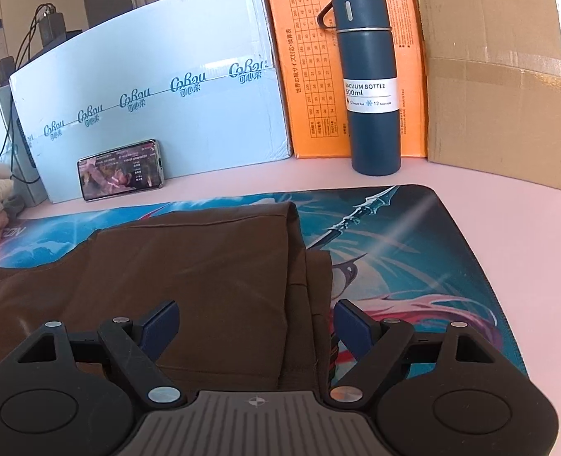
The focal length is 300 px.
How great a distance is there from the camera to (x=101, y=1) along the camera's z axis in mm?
2502

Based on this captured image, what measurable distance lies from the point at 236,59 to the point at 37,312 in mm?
390

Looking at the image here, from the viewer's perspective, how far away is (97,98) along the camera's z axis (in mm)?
397

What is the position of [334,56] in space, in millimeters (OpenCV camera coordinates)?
(77, -230, 366)

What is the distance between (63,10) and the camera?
1.990 metres

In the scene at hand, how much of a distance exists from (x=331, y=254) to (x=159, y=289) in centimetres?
13.7

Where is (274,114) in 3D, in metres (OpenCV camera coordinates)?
(-0.007, -0.164, 0.427)

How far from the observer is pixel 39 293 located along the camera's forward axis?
0.732ft

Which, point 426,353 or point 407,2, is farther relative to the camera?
point 407,2

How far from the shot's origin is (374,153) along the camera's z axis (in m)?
0.359

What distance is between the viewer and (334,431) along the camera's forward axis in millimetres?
46

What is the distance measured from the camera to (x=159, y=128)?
0.428 metres

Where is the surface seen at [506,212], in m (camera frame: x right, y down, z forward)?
(0.239, -0.017, 0.261)

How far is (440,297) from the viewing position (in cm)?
18.8

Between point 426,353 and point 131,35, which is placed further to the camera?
point 131,35

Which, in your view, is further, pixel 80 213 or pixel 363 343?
pixel 80 213

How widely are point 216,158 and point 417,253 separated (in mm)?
333

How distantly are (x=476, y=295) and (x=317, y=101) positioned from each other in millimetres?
328

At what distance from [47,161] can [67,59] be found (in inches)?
7.85

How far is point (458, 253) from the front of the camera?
22.2cm

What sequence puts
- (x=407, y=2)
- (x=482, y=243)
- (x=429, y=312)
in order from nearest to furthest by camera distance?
(x=429, y=312) → (x=482, y=243) → (x=407, y=2)

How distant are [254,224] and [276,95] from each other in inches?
9.15

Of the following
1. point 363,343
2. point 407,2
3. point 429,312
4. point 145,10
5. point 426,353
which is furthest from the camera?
point 145,10
